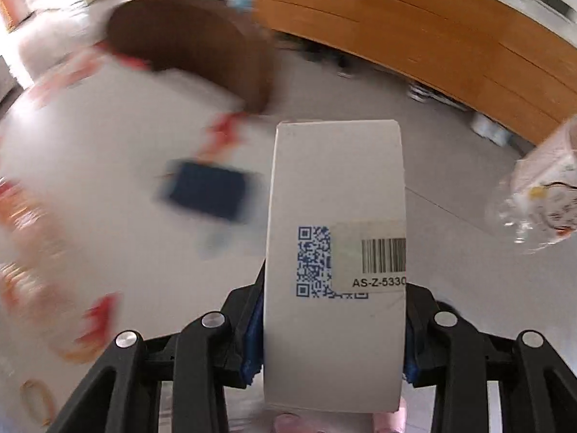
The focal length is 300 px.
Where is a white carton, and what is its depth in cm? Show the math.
Location: (336, 241)
Opposite edges: (266, 263), (406, 267)
Size in the image = √((406 - 266)² + (267 - 263)²) = 140 px
Physical size ≈ 4.1 cm
Depth = focal length × physical size / size in the image = 300 × 4.1 / 140 = 8.8 cm
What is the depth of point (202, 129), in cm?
34.8
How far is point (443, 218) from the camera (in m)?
1.085
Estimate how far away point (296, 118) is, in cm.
129.8
